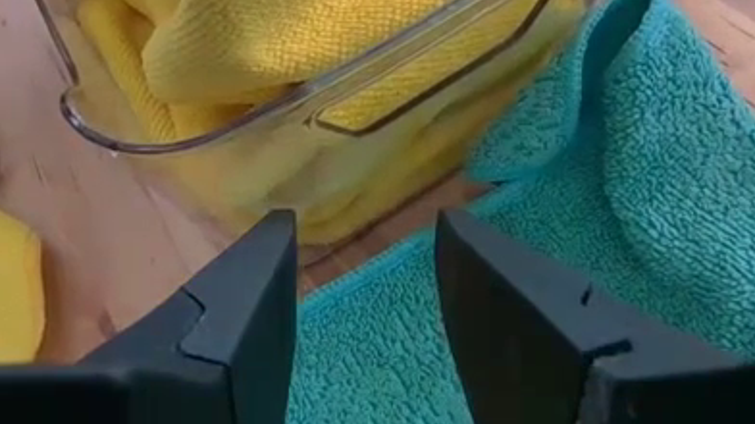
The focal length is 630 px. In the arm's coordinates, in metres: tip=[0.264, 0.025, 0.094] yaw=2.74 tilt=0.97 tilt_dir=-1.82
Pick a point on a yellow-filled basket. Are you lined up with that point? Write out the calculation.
Yellow-filled basket: at (324, 99)
Where the gripper would land if lowered vertically: (422, 380)
Offset right in the image ≈ -0.013 m
Offset up in the image ≈ 0.046 m
Image right, in the arm's axes = (cos(yaw), sin(yaw)) = (cos(2.74), sin(2.74)) = (-0.920, 0.391)
Image up, in the arm's axes = (-sin(yaw), cos(yaw)) = (-0.391, -0.920)
Move = offset right × image right + offset up × image up = -0.013 × (-0.920, 0.391) + 0.046 × (-0.391, -0.920) = (-0.006, -0.047) m
Target = tip + move = (0.264, 0.025) + (-0.006, -0.047) = (0.258, -0.022) m
Distance to move = √((-0.006)² + (-0.047)²) = 0.047 m
Lined up (within 0.02 m)? 0.047 ≥ 0.02, so no
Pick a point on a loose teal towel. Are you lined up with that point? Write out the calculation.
Loose teal towel: at (690, 185)
Where the gripper would land if lowered vertically: (422, 380)
Offset right in the image ≈ 0.084 m
Offset up in the image ≈ 0.044 m
Image right, in the arm's axes = (cos(yaw), sin(yaw)) = (cos(2.74), sin(2.74)) = (-0.920, 0.391)
Image up, in the arm's axes = (-sin(yaw), cos(yaw)) = (-0.391, -0.920)
Move = offset right × image right + offset up × image up = 0.084 × (-0.920, 0.391) + 0.044 × (-0.391, -0.920) = (-0.094, -0.008) m
Target = tip + move = (0.264, 0.025) + (-0.094, -0.008) = (0.170, 0.017) m
Distance to move = √((-0.094)² + (-0.008)²) = 0.094 m
Lined up (within 0.02 m)? 0.094 ≥ 0.02, so no
